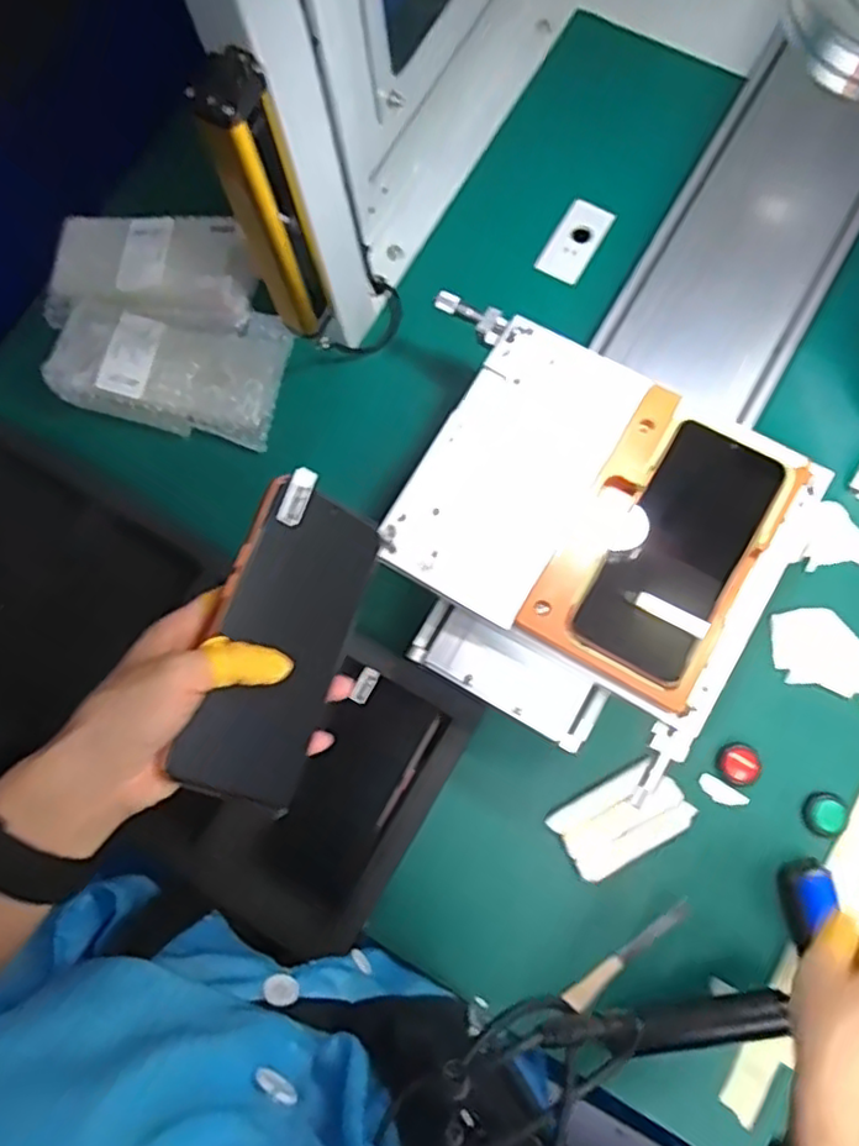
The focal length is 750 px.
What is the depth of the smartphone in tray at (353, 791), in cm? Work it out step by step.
Edges: (402, 687), (298, 885)
Physical size ~ 16.9 cm
Size in the image = sqrt((402 - 298)**2 + (885 - 687)**2) = 224 px
Distance = focal length * physical size / size in the image = 750 * 16.9 / 224 = 56.6 cm
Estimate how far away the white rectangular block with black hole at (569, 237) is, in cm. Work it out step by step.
Edges: (596, 205), (551, 278)
Physical size ~ 7.7 cm
Size in the image = sqrt((596 - 551)**2 + (278 - 205)**2) = 86 px
Distance = focal length * physical size / size in the image = 750 * 7.7 / 86 = 67.2 cm
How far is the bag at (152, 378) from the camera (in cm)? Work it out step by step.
Edges: (57, 339), (280, 388)
Physical size ~ 19.7 cm
Size in the image = sqrt((280 - 57)**2 + (388 - 339)**2) = 228 px
Distance = focal length * physical size / size in the image = 750 * 19.7 / 228 = 64.8 cm
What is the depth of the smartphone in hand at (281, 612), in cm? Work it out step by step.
Edges: (317, 476), (206, 794)
Physical size ~ 17.7 cm
Size in the image = sqrt((317 - 206)**2 + (794 - 476)**2) = 337 px
Distance = focal length * physical size / size in the image = 750 * 17.7 / 337 = 39.4 cm
